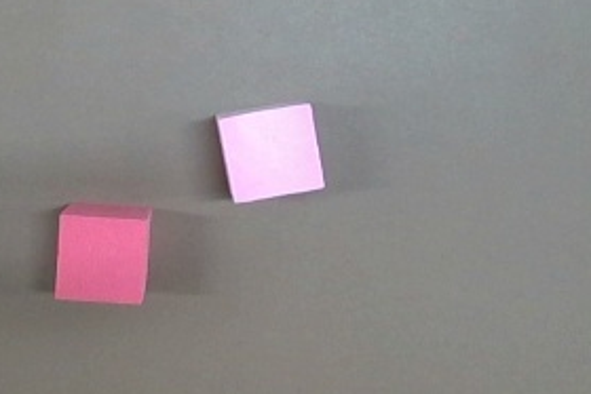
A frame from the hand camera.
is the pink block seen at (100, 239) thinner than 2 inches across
No.

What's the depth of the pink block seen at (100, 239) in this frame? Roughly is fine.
Depth: 22 inches.

